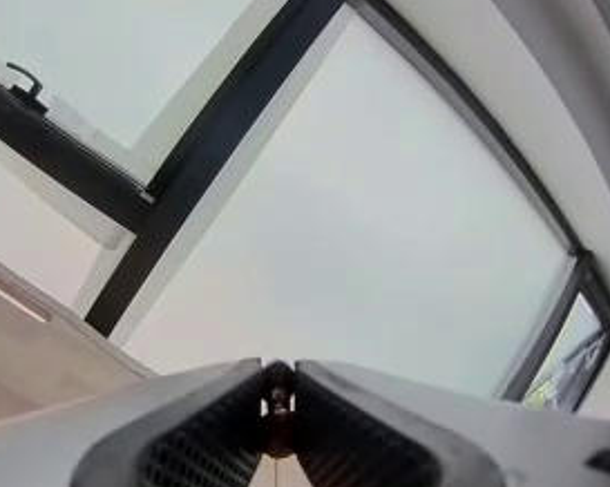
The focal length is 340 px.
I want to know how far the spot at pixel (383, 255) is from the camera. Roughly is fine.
Approx. 109cm

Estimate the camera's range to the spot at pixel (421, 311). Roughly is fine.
Approx. 120cm

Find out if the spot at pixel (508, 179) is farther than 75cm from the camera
Yes

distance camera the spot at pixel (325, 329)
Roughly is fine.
Approx. 107cm

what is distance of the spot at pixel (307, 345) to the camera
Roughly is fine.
Approx. 106cm

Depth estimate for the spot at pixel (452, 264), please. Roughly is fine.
Approx. 121cm

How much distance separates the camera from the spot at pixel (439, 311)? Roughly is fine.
Approx. 123cm

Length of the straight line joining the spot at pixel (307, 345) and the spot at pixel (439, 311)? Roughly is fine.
Approx. 52cm

